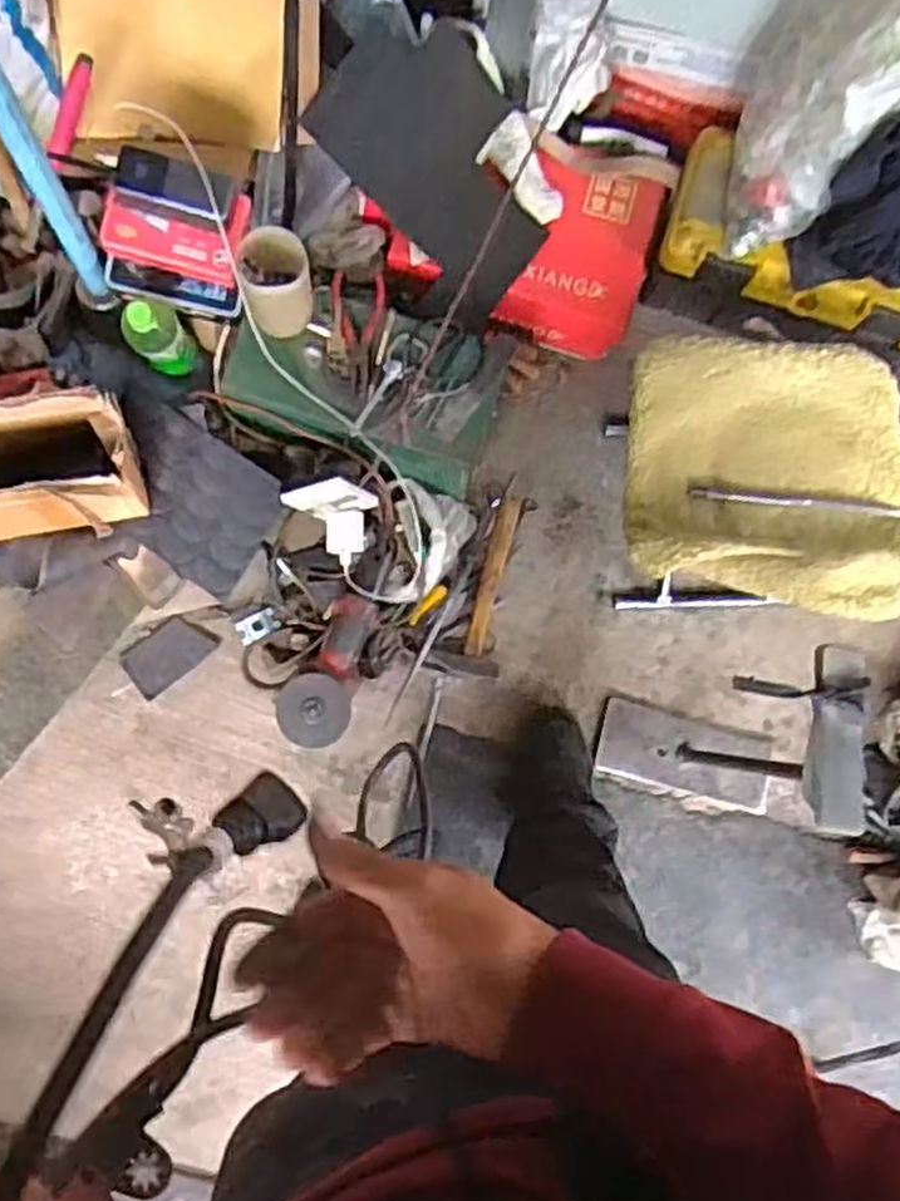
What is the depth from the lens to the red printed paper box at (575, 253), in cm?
119.7
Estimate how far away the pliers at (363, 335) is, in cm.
108.6
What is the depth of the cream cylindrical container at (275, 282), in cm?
102.5
